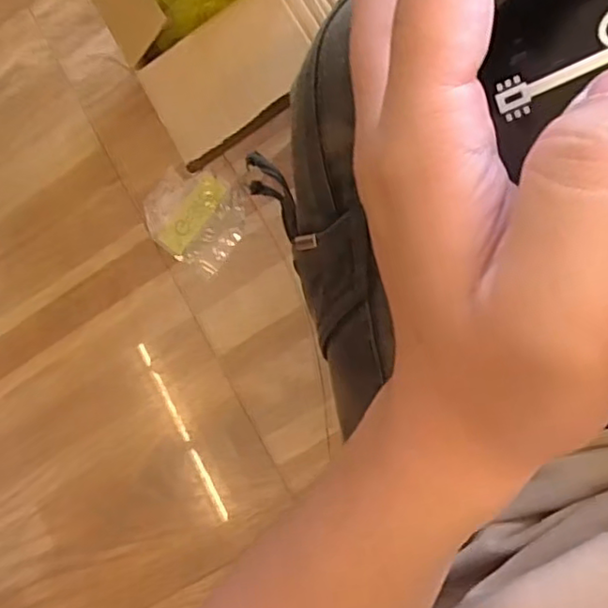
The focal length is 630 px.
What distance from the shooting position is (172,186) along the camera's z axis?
59.6cm

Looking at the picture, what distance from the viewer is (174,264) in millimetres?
610

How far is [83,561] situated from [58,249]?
31.9 cm

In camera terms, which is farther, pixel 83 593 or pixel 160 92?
pixel 83 593

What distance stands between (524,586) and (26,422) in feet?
1.77

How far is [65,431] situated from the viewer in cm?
63.5

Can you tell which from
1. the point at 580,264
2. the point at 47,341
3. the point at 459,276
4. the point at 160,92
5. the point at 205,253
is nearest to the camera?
the point at 580,264

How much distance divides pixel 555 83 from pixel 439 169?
0.05 metres

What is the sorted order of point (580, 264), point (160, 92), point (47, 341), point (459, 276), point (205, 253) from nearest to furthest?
point (580, 264) < point (459, 276) < point (160, 92) < point (205, 253) < point (47, 341)

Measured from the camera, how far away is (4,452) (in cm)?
63.5

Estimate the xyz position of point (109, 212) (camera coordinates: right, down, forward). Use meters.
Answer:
(-0.195, -0.092, 0.631)

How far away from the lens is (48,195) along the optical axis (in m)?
0.63

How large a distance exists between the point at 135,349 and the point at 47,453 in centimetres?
14.2

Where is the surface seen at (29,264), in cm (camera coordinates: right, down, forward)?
(-28.1, -4.1, 64.5)

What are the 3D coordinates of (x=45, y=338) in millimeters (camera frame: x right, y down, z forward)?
(-273, 36, 664)

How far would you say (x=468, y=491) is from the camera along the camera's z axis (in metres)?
0.17

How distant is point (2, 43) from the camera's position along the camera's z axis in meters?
0.66

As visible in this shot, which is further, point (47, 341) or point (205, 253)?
point (47, 341)

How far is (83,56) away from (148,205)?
0.17m

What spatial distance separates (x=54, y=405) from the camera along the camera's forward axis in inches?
25.02

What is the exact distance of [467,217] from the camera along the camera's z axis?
13.7cm

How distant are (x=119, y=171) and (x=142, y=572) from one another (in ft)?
1.33

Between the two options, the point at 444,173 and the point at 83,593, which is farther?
the point at 83,593
